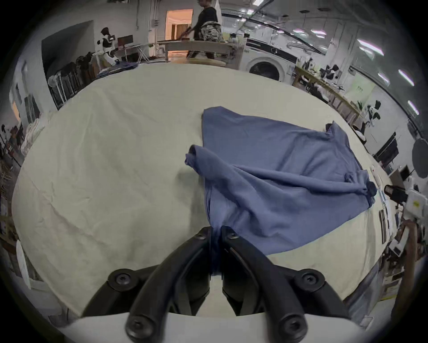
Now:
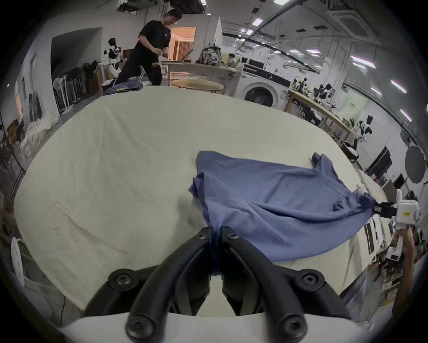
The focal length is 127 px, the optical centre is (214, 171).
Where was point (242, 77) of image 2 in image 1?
[246, 52]
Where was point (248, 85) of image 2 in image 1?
[252, 60]
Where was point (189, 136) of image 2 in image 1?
[189, 104]
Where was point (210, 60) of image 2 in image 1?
[210, 37]
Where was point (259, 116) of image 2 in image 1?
[267, 87]
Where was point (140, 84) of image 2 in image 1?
[135, 63]
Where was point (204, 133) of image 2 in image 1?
[207, 100]
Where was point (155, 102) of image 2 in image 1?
[151, 76]
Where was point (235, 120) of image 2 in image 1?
[241, 89]
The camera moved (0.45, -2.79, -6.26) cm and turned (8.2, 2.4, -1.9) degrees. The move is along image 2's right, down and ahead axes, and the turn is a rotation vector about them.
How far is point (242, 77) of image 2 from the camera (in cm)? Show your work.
Match in image 1: (246, 52)
Lens distortion: too large to triangulate
Depth ≈ 109.8 cm
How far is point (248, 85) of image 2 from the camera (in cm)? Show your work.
Match in image 1: (252, 60)
Lens distortion: too large to triangulate
Depth ≈ 116.2 cm
